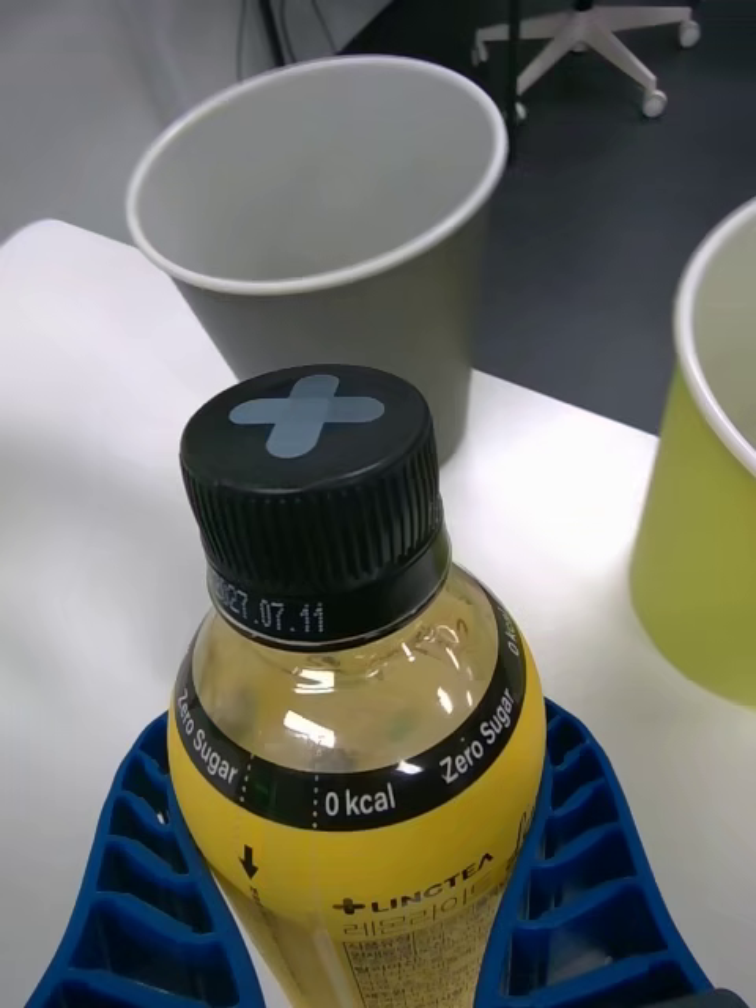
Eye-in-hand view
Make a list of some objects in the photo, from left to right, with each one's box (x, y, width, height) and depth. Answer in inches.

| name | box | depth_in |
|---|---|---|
| gray cup | [128, 57, 379, 400] | 17.9 |
| yellow-green cup | [630, 200, 126, 504] | 11.8 |

